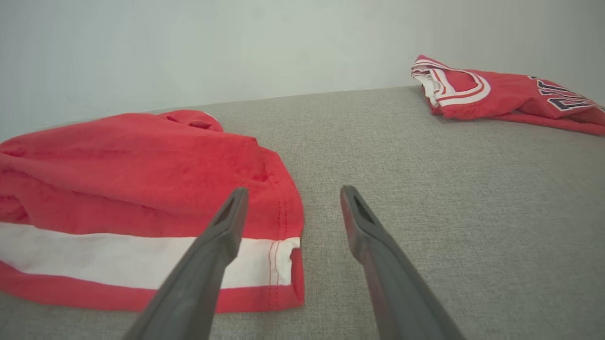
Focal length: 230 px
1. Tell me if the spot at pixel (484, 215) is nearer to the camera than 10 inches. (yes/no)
Yes.
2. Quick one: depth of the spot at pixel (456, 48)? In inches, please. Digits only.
20.2
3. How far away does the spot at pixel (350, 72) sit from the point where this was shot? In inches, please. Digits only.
22.0
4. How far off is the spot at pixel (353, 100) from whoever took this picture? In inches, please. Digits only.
14.5
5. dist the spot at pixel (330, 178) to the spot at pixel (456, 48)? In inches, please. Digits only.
21.2
